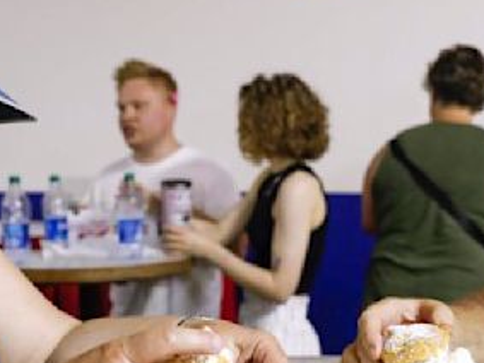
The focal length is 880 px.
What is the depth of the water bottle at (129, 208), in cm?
374.7
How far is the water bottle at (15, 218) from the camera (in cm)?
378.7
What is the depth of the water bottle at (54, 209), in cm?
388.9
